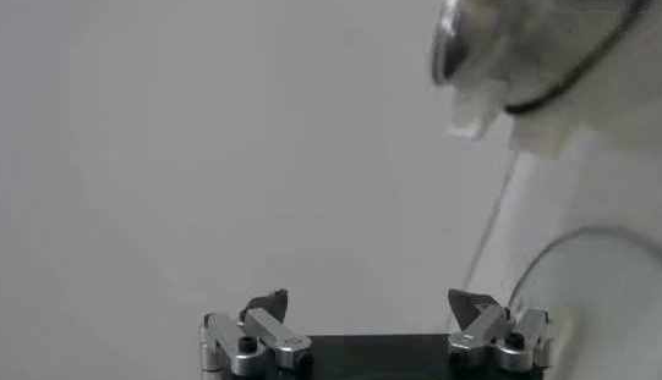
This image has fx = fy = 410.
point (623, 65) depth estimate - 9.7 in
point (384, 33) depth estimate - 24.8 in
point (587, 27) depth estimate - 9.3 in
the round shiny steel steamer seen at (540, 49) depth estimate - 10.1 in
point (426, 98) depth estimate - 25.4 in
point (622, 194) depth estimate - 15.2 in
